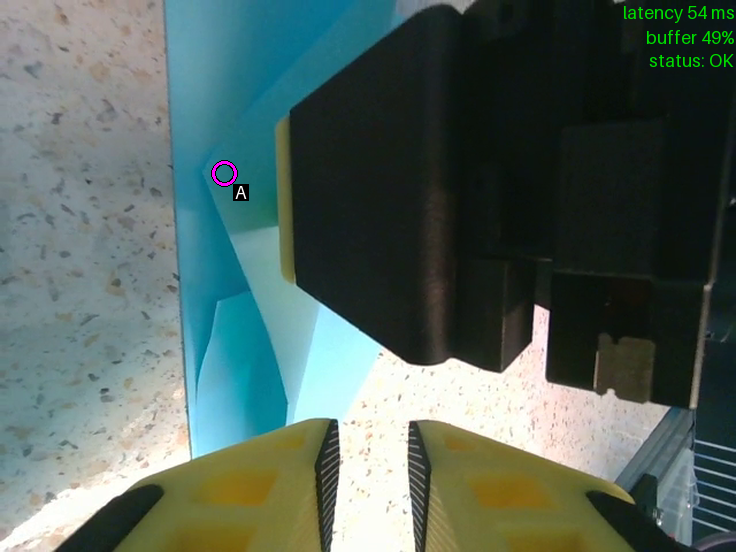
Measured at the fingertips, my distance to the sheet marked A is 7.8 cm.
